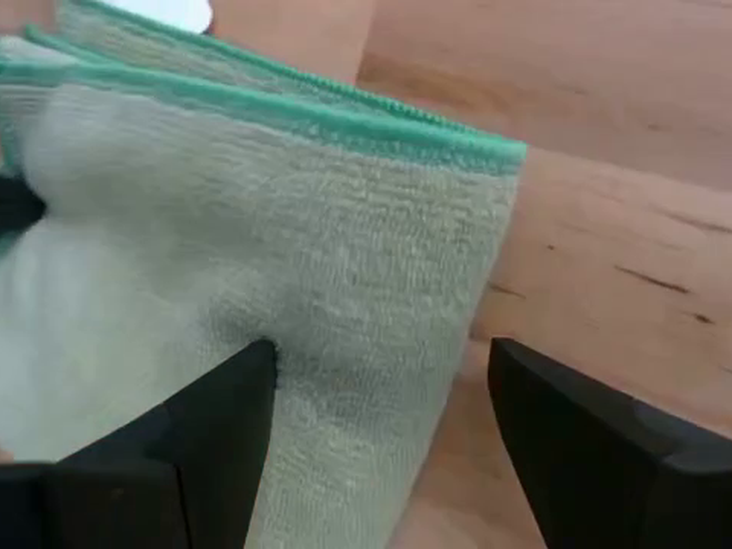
The z-distance from the camera to the surface at <73, 107> is 15.5 cm.
Measured from the camera, the surface at <351, 244> is 12.7 cm away.
In this image, the depth of the surface at <223, 110> is roughly 13.7 cm.
From the viewpoint of this photo, the surface at <157, 99> is 14.4 cm away.
Judging by eye, the surface at <113, 40> is 15.9 cm from the camera.
